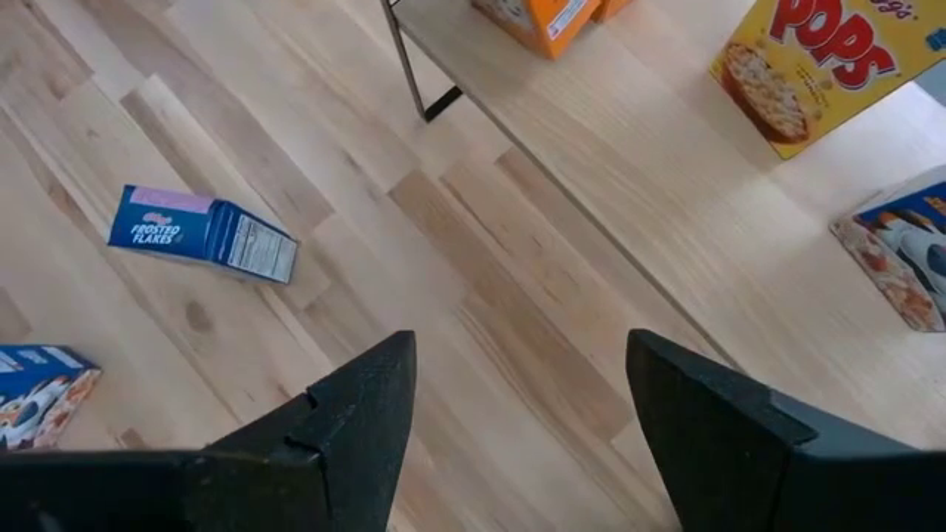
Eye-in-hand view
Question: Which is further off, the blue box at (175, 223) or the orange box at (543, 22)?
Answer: The blue box, I'd say.

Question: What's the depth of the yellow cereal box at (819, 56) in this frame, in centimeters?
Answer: Estimated at 21.6 centimeters.

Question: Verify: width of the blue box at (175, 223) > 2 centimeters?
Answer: Yep.

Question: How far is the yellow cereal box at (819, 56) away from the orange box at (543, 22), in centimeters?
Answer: Roughly 13.0 centimeters in a straight line.

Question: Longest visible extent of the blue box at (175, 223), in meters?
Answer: Best guess, 0.131 meters.

